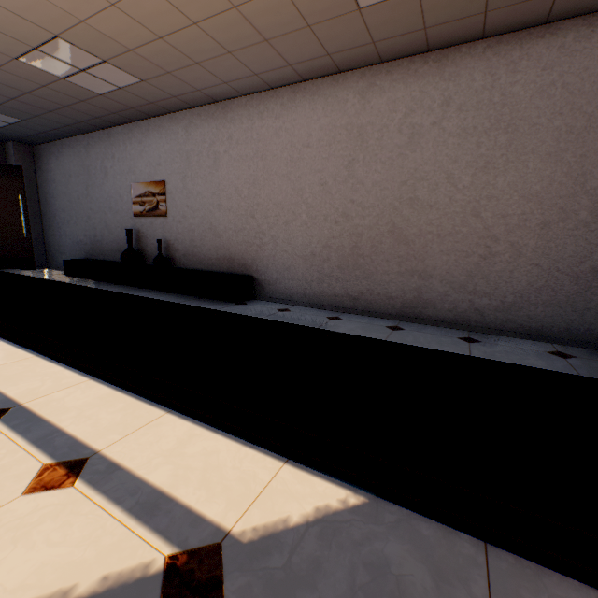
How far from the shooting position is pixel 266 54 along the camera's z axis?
3.38m

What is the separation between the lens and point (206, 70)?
12.3 ft

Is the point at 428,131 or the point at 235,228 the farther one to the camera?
the point at 235,228

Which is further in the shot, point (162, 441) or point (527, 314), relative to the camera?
point (527, 314)

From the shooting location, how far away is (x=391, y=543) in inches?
38.3

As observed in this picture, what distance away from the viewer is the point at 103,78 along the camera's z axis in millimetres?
4008

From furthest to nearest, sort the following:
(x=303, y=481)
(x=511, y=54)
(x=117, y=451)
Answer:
(x=511, y=54) → (x=117, y=451) → (x=303, y=481)

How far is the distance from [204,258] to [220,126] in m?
2.10

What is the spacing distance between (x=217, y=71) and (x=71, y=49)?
1.61 m

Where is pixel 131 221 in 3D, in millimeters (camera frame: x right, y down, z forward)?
(-3381, -1554, 6027)

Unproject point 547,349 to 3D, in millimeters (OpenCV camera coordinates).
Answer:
(2405, 494, 2898)

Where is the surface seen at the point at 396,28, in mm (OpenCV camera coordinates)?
(946, -2620, 2896)

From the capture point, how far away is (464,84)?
3.13 m

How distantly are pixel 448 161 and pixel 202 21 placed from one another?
286 cm

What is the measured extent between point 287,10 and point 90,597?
3.95m

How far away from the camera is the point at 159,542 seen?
95cm

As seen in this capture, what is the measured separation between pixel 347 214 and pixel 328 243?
1.49 feet

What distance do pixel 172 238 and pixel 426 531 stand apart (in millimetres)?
5648

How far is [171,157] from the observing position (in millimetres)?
5246

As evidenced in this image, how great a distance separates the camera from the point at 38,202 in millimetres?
7578

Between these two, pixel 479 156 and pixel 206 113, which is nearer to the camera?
pixel 479 156

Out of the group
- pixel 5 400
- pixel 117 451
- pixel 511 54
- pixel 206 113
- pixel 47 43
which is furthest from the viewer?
pixel 206 113

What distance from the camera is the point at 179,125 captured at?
5047mm
